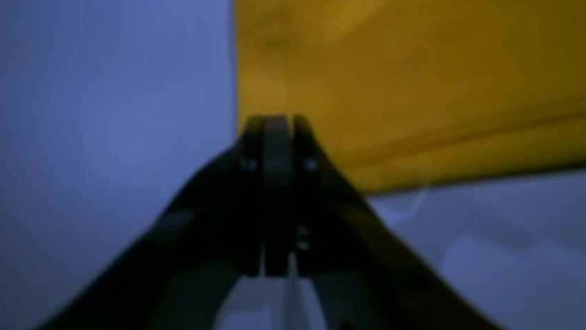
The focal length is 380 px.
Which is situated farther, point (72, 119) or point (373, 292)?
point (72, 119)

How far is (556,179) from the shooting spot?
0.126 metres

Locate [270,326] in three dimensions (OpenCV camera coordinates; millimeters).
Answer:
(-9, 61, 146)

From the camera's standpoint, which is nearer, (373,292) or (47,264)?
(373,292)

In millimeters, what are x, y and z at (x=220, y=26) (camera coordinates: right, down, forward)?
(-33, -63, 171)

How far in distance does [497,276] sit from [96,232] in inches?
6.39

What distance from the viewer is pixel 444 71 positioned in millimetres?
142

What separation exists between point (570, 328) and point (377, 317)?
0.291 ft

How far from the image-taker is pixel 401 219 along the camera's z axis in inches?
5.43

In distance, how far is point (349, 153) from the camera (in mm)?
147

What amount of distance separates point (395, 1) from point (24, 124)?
0.196 m

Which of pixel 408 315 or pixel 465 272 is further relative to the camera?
pixel 465 272

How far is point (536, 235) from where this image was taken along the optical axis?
0.124m

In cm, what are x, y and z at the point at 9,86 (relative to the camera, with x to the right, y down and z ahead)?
(-16.0, -4.4, 20.5)

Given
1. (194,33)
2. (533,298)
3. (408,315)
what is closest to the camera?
(408,315)

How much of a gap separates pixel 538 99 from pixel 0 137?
0.254 m

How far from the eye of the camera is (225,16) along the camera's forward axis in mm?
171

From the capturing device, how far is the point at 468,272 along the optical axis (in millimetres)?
128

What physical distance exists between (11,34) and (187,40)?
0.400 feet

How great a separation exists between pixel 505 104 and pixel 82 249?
185 millimetres

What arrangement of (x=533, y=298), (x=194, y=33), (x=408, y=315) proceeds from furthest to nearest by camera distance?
(x=194, y=33), (x=533, y=298), (x=408, y=315)

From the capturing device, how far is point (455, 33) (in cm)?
14.3

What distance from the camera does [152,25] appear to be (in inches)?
7.21
